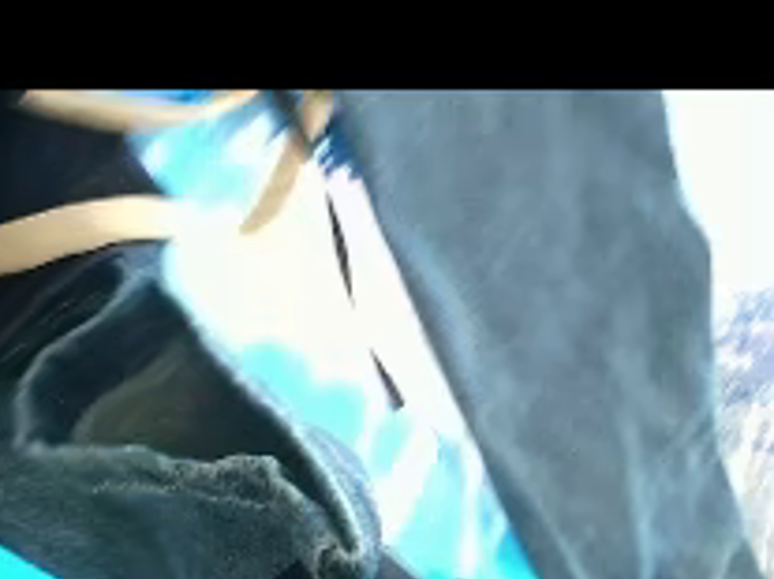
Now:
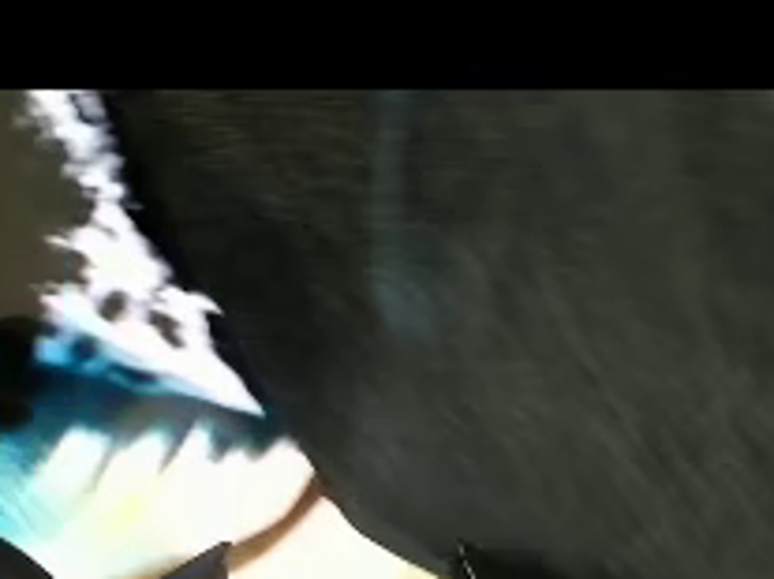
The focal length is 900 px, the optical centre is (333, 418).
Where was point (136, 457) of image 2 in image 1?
[310, 178]
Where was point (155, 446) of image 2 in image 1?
[319, 175]
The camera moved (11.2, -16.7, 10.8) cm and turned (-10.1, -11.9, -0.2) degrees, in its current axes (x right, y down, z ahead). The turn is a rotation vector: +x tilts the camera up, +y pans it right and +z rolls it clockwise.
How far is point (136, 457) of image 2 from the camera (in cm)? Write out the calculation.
In image 1: (310, 178)
Lens distortion: small
Corrected for the turn = (310, 178) rotated by (10.1, 11.9, 0.2) degrees = (505, -8)
Parallax in y = -8 − 457 = -465 px
Pixels from centre = -8 − 418 = -426 px
Depth = (focal length × move down − pixels from centre × move ahead) / parallax = (900 × (-16.7) − (-426) × 10.8) / (-465) = (-15030 − (-4600.8)) / (-465) = -10429.2 / (-465) = 22.4 cm
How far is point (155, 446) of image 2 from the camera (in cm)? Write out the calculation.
In image 1: (319, 175)
Lens distortion: small
Corrected for the turn = (319, 175) rotated by (10.1, 11.9, 0.2) degrees = (515, -13)
Parallax in y = -13 − 446 = -459 px
Pixels from centre = -13 − 418 = -431 px
Depth = (focal length × move down − pixels from centre × move ahead) / parallax = (900 × (-16.7) − (-431) × 10.8) / (-459) = (-15030 − (-4654.8)) / (-459) = -10375.2 / (-459) = 22.6 cm
